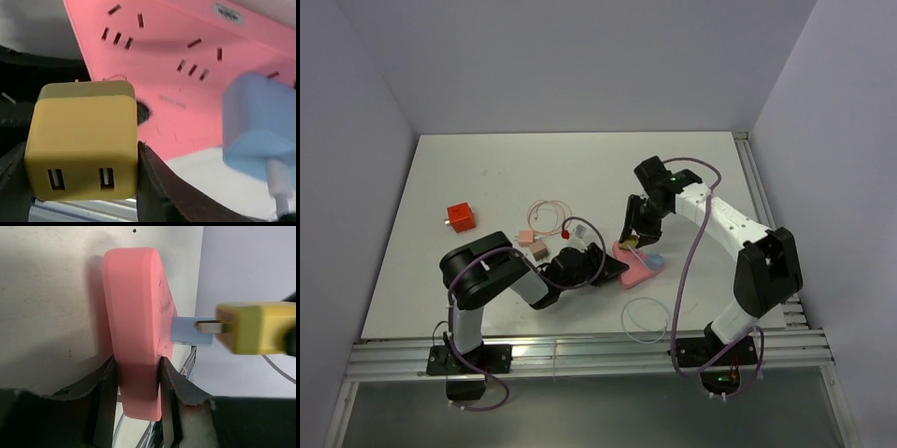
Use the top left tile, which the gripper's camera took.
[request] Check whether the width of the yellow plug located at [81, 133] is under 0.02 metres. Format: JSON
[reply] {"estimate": false}
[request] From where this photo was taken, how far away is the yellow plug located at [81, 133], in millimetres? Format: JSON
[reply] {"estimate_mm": 130}
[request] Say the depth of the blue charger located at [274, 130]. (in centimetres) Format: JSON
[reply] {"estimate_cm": 15.4}
